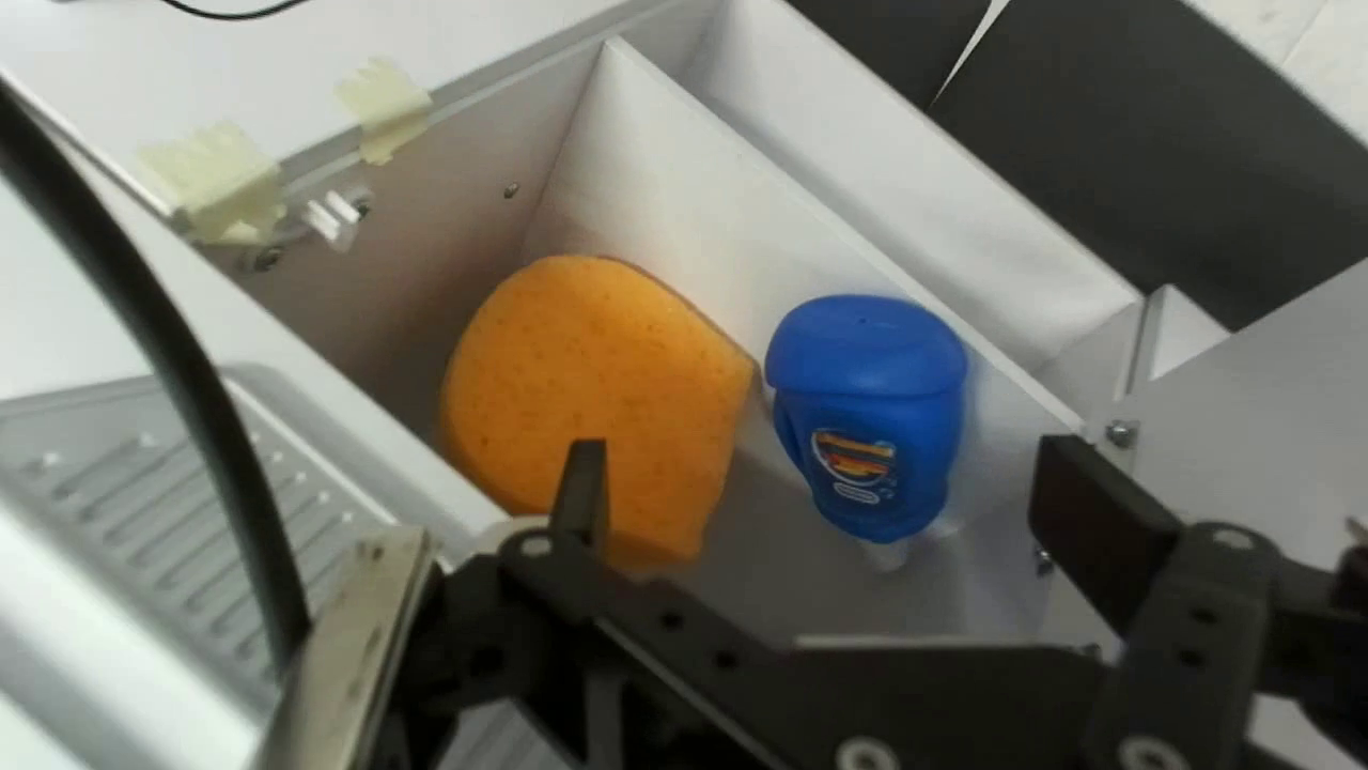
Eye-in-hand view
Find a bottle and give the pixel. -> <871, 428>
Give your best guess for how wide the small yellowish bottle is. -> No small yellowish bottle in view, so I can't say.
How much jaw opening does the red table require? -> I don't see the red table anywhere in the frame.
